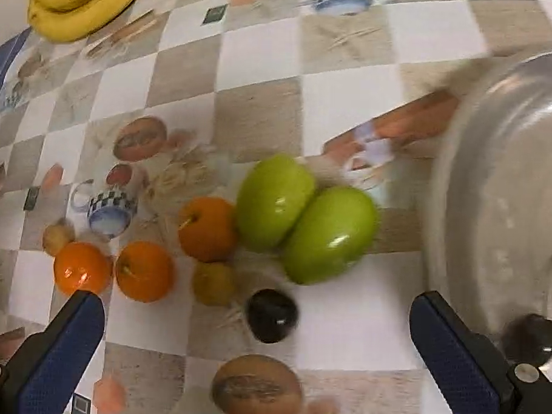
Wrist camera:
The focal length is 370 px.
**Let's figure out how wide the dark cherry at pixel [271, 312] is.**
Maybe 1.1 inches.

